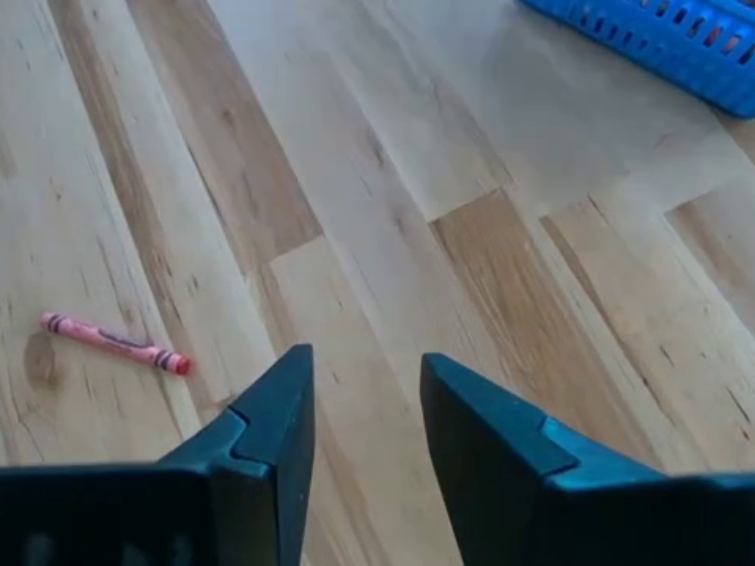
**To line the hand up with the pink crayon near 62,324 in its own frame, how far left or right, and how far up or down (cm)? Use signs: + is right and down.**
(-14.1, 4.9)

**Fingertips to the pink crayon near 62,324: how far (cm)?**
19.7

